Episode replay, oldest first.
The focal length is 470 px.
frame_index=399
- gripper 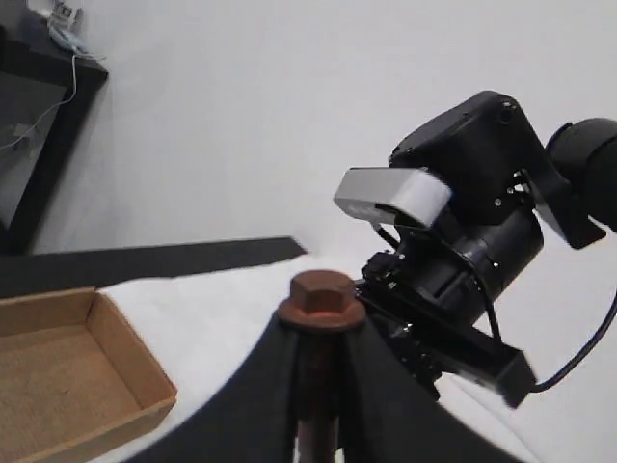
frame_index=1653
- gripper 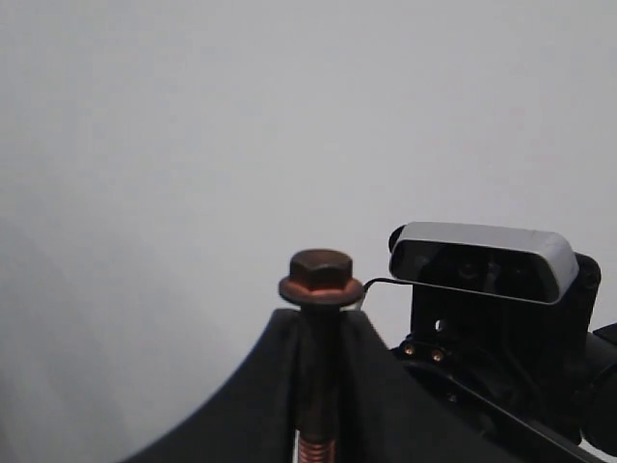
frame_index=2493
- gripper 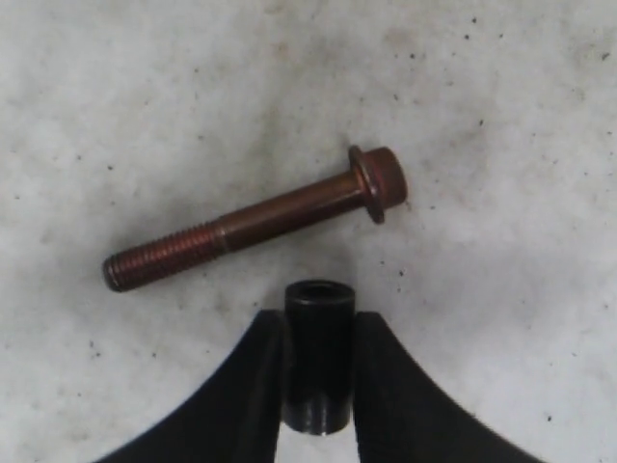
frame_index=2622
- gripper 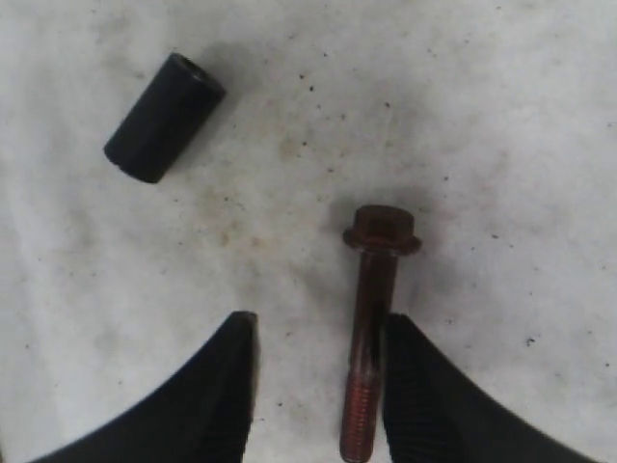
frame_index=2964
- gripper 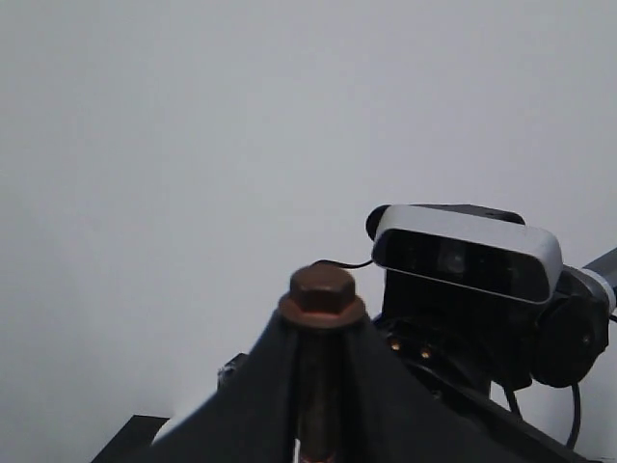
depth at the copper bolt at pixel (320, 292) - 101 millimeters.
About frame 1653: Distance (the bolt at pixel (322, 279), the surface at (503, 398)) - 136 millimeters.
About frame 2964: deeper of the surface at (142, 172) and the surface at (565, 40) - The surface at (142, 172).
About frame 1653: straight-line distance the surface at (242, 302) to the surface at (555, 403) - 666 millimeters.
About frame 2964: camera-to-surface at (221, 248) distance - 755 millimeters.
